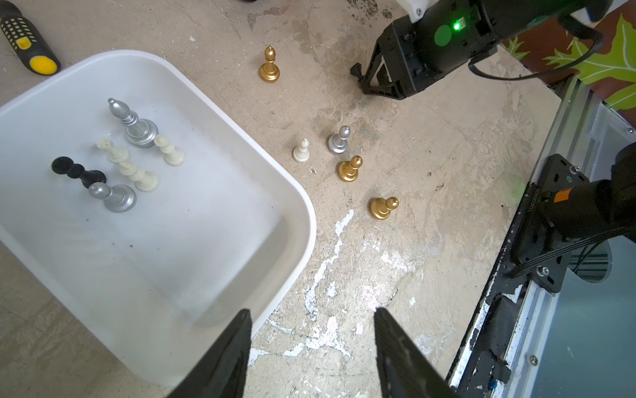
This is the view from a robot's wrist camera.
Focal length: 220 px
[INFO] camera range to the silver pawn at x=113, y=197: 20 cm
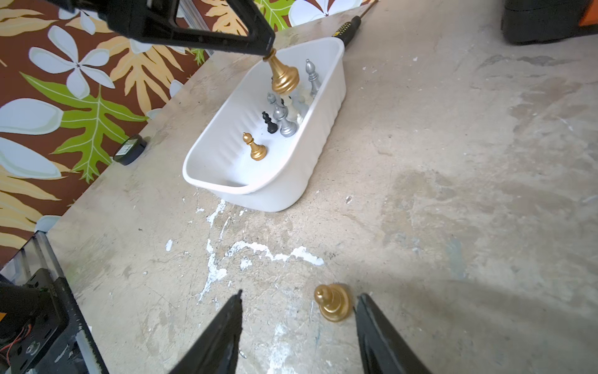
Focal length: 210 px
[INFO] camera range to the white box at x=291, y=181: 22 cm
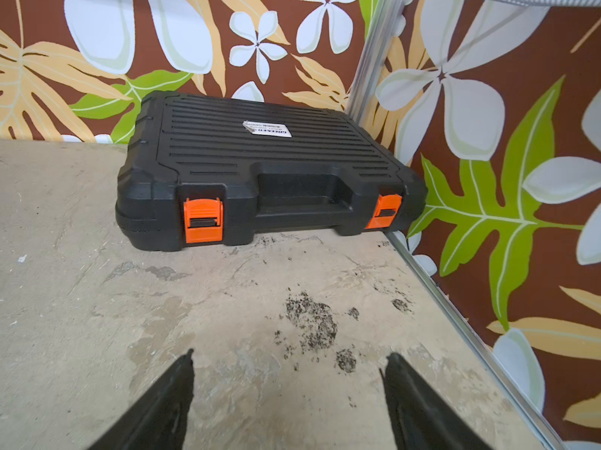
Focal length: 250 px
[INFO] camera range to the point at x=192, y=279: 25 cm
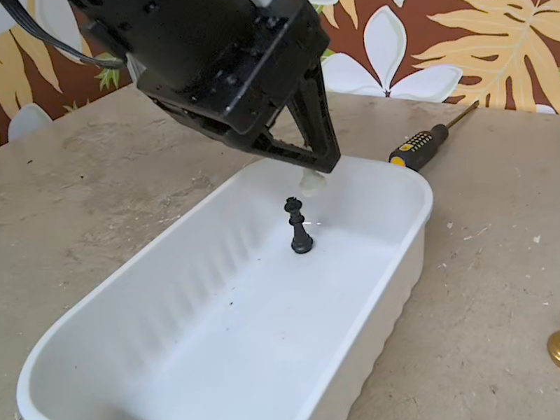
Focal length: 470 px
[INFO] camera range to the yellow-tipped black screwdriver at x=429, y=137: 46 cm
